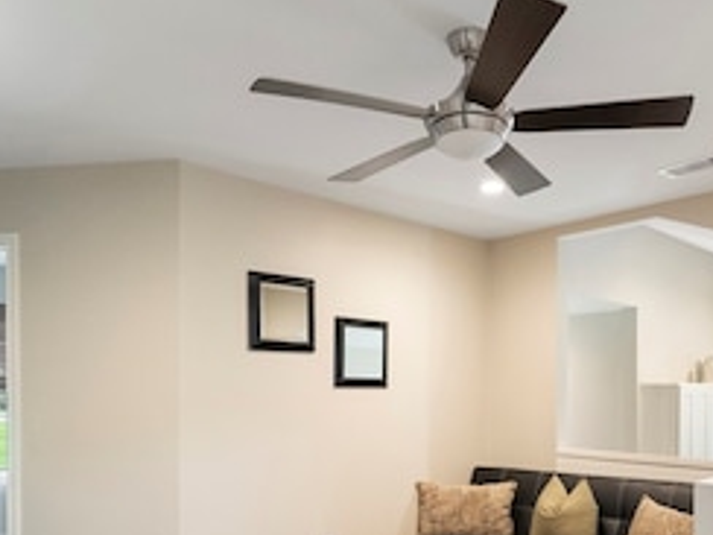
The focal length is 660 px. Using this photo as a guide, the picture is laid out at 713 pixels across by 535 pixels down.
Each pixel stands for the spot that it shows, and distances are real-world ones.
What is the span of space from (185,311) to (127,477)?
2.83ft

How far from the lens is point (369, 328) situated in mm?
4134

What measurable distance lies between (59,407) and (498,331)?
9.38ft

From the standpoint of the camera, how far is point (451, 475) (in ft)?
14.5

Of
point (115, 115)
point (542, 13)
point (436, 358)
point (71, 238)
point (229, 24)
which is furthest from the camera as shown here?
point (436, 358)

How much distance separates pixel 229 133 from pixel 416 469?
2.37 meters

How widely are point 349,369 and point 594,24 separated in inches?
97.0

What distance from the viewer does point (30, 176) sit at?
3661 mm

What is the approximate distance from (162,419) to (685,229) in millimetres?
3139

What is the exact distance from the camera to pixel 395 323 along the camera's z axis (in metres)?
4.29

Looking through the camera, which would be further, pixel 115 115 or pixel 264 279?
pixel 264 279

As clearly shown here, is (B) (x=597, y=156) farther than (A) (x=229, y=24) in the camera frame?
Yes

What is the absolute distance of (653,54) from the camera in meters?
2.22

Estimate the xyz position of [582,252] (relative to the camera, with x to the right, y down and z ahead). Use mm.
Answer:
(1739, -74, 4886)

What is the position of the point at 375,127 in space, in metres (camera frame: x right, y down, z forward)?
(0.12, -0.55, 2.96)

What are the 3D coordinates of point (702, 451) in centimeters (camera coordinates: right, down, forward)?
(291, 154, 501)

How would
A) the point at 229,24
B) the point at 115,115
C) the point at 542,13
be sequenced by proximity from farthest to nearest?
the point at 115,115 → the point at 229,24 → the point at 542,13

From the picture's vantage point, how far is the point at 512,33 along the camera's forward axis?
161 centimetres

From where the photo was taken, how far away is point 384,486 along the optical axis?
403 centimetres

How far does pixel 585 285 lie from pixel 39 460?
370 cm

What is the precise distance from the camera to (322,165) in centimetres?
347

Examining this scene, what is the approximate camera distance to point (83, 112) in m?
2.97

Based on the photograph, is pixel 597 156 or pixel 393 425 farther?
pixel 393 425
